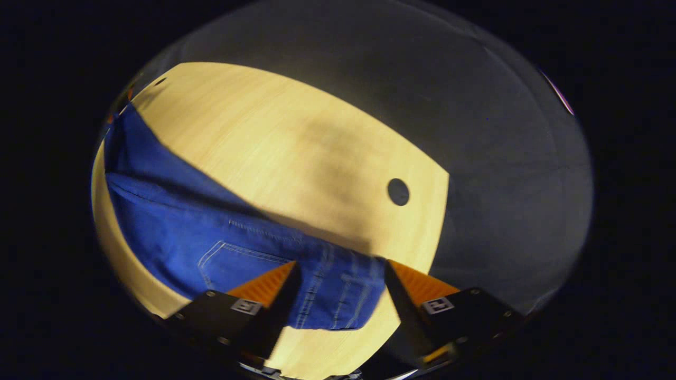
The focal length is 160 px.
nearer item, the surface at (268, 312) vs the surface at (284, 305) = surface at (268, 312)
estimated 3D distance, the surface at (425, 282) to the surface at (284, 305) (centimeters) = 10.7
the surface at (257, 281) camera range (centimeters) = 9.9
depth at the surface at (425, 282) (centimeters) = 9.1
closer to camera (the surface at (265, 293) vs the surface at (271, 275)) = surface at (265, 293)
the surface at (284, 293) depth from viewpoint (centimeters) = 9.5
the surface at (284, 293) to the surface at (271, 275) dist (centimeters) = 2.4
